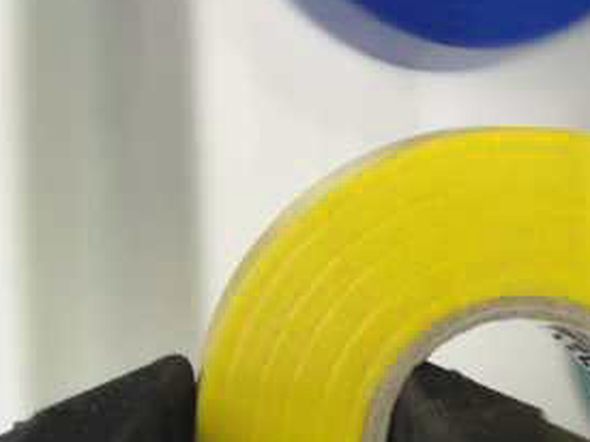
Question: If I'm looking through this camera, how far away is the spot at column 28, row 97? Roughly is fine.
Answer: 7 in.

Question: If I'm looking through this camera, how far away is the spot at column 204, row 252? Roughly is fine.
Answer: 9 in.

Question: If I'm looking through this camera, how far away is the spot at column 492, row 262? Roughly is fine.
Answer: 6 in.

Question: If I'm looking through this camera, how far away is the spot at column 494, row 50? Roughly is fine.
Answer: 9 in.

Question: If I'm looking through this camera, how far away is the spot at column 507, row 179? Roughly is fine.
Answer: 6 in.

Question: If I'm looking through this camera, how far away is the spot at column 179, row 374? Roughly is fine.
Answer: 6 in.

